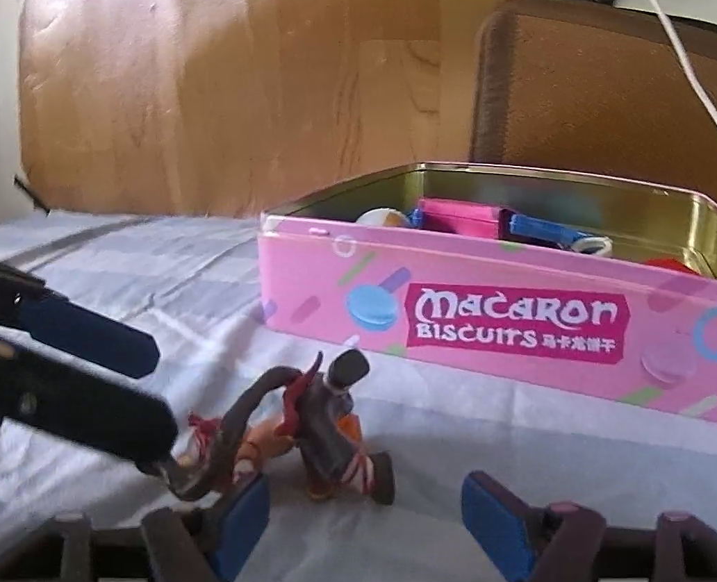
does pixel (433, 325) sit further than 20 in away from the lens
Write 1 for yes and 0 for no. 0
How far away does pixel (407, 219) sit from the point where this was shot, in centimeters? It's roughly 36.8 cm from the lens.
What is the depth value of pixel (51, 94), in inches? Depth: 26.5 in.
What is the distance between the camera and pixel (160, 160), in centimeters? The camera is 65.9 cm from pixel (160, 160).
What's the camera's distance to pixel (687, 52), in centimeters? It's roughly 41.8 cm from the lens.
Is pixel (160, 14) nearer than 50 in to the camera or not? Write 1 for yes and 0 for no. 1
